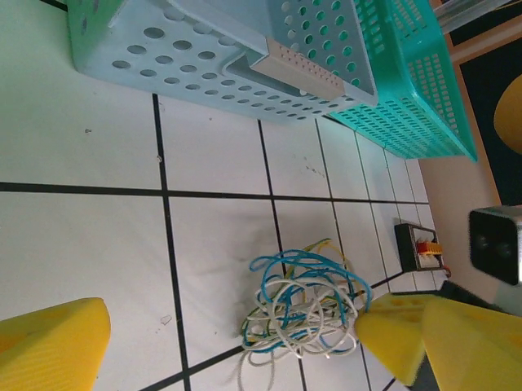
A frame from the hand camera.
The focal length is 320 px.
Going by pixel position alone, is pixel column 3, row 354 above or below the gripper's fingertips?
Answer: Pixel column 3, row 354 appears below the gripper's fingertips in the image.
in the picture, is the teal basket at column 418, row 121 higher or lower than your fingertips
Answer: The teal basket at column 418, row 121 is higher in the picture.
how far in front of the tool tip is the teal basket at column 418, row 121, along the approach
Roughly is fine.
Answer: About 0.30 m along the axis.
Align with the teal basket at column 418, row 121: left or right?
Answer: I'm going with right.
